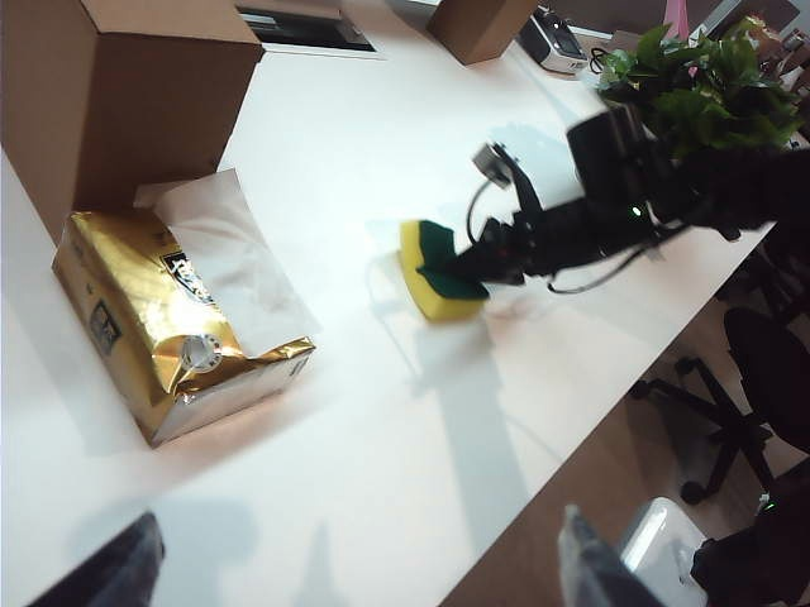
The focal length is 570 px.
<question>With the sponge at pixel (446, 297) as reference, answer right or left: where is the tissue pack at pixel (161, 334) in the image?</question>
<answer>Left.</answer>
<question>To get to the brown cardboard box at pixel (124, 89), must the sponge at pixel (446, 297) move right or left in the picture?</question>
<answer>Left.</answer>
<question>When the sponge at pixel (446, 297) is the comparison point, does the tissue pack at pixel (161, 334) sit closer to the camera or farther from it?</question>
<answer>Closer.</answer>
<question>If the robot picked up the brown cardboard box at pixel (124, 89) and set it down at the sponge at pixel (446, 297), would the object move farther from the camera or closer to the camera?</question>
<answer>Farther.</answer>
